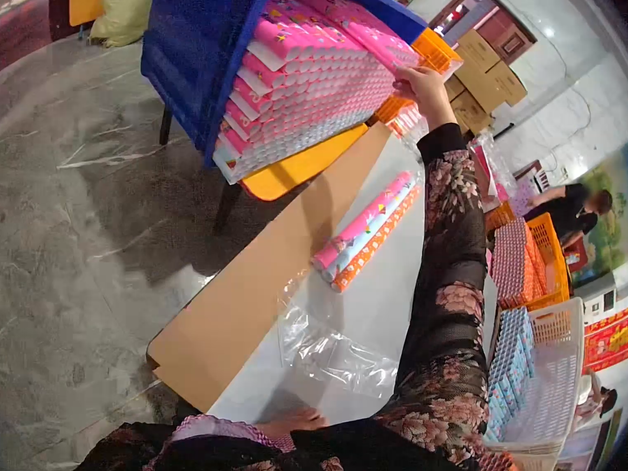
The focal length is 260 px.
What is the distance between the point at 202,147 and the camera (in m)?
0.469

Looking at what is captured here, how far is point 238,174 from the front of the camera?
0.489 meters

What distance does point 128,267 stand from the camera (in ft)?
2.209

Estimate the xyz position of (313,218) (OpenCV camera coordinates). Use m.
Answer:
(-0.002, -0.034, 0.514)

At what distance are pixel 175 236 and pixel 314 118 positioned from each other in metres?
0.620

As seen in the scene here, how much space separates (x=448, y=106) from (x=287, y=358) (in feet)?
1.596

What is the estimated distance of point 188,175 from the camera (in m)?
0.918

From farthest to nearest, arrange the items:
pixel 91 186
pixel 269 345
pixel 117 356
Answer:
1. pixel 91 186
2. pixel 117 356
3. pixel 269 345

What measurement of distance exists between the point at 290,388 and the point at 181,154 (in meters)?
0.954

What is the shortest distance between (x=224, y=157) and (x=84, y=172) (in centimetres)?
79.3

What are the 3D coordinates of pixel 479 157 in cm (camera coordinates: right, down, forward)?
(134.8, -60.3, 165.3)

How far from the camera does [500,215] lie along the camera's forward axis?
177.5 centimetres

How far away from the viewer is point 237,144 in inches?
16.16

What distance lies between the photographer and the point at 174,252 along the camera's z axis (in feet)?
2.536

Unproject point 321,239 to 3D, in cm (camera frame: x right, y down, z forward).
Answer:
(1.6, 0.7, 51.4)

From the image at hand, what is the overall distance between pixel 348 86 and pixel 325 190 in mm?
245

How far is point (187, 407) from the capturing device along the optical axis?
319 millimetres

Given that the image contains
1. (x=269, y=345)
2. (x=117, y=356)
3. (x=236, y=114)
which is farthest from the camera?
(x=117, y=356)

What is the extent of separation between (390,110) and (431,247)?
756 mm

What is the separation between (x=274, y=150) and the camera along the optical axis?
52.0 cm

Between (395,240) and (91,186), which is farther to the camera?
(91,186)
